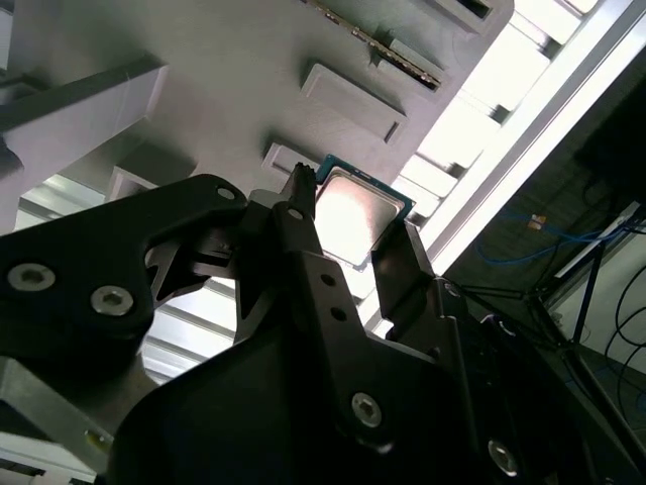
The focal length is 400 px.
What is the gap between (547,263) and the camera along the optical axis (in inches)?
51.23

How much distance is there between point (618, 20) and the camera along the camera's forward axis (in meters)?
0.204

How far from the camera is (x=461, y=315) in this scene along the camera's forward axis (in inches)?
4.37

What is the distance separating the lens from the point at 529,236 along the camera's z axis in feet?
4.101

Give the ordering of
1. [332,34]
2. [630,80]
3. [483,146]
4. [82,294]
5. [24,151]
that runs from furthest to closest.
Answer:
1. [630,80]
2. [483,146]
3. [332,34]
4. [24,151]
5. [82,294]

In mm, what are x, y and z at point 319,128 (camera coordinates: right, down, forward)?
(-1, -63, 228)

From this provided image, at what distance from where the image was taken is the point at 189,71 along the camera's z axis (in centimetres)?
21.3

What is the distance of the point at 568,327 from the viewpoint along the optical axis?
1.236 m

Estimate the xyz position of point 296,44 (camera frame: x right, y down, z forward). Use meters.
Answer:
(-0.013, -0.100, 0.206)

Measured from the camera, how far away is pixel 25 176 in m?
0.130

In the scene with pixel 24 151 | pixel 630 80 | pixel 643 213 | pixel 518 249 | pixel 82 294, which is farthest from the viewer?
pixel 518 249

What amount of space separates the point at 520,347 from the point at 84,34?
243 mm

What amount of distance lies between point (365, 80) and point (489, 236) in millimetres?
1160

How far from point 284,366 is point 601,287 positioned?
1.391 meters

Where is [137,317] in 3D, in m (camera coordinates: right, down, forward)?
(-0.031, 0.013, 0.067)

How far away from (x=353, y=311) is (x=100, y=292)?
0.048 meters

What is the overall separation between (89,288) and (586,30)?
25.5 centimetres

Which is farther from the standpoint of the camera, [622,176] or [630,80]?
[622,176]

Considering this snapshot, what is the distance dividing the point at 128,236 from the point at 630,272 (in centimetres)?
141.9

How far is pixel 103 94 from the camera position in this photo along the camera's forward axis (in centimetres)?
15.9

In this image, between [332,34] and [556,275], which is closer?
[332,34]

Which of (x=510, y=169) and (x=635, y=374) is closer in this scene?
(x=510, y=169)

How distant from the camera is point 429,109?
0.222 m
